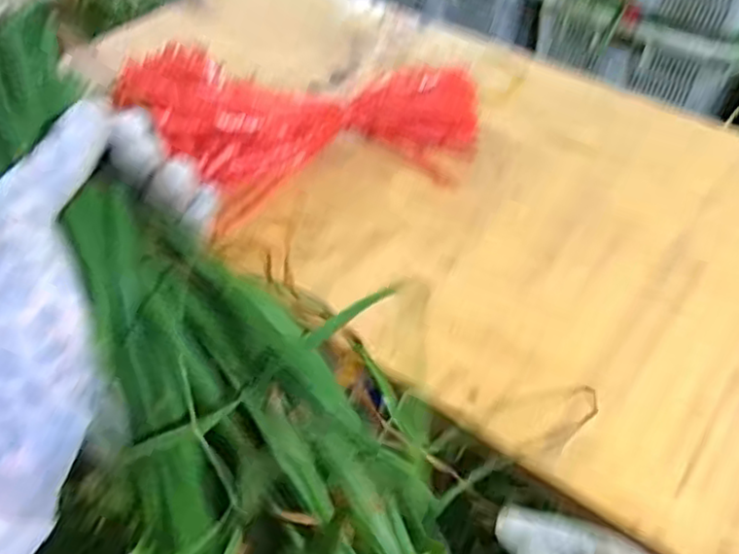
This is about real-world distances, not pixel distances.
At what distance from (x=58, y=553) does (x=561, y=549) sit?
2.454 feet

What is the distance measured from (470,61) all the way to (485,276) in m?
0.341

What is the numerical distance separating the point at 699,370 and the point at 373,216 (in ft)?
0.936

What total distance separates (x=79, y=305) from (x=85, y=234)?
3.0 cm

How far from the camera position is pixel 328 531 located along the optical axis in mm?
282

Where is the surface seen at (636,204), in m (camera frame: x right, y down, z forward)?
(0.232, -0.063, 0.597)

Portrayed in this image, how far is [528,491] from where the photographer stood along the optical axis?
448 mm

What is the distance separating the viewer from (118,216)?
0.928ft

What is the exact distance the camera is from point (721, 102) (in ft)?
4.861

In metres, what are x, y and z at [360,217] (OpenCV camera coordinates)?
(-0.008, -0.053, 0.605)

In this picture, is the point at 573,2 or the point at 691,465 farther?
the point at 573,2

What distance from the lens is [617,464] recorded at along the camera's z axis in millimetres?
439

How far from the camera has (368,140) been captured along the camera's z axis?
668 mm

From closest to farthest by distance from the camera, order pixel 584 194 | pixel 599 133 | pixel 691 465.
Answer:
pixel 691 465, pixel 584 194, pixel 599 133

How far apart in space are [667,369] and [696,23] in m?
1.179

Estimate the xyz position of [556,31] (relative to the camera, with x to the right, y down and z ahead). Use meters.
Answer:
(0.434, -0.569, 1.590)

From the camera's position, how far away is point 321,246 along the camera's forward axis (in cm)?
57.3

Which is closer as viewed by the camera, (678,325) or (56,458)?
(56,458)

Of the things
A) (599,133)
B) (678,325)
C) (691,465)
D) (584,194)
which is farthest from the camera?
(599,133)

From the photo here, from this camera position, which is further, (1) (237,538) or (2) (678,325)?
(2) (678,325)

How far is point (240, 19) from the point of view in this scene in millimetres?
865

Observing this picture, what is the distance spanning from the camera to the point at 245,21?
2.822 ft

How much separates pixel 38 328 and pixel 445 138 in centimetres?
47.6
